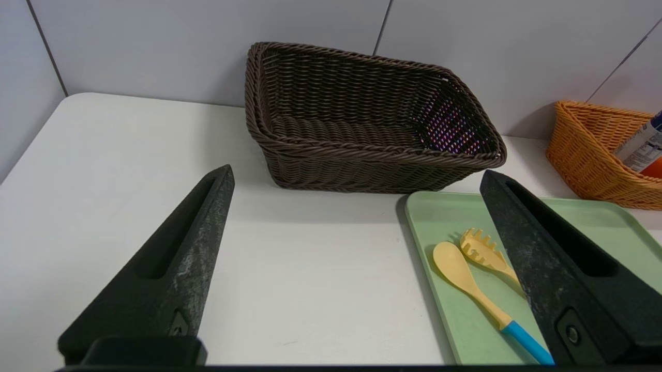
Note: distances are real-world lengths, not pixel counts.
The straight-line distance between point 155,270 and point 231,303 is 24.0 cm.
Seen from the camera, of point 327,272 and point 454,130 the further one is point 454,130.
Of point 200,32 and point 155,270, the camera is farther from point 200,32.
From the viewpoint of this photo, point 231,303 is 29.6 cm away.
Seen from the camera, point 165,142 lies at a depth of 41.4 cm.
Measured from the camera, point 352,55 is 45.2 cm away.
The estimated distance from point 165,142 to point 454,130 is 37.9 cm.
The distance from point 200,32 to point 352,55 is 19.7 cm.
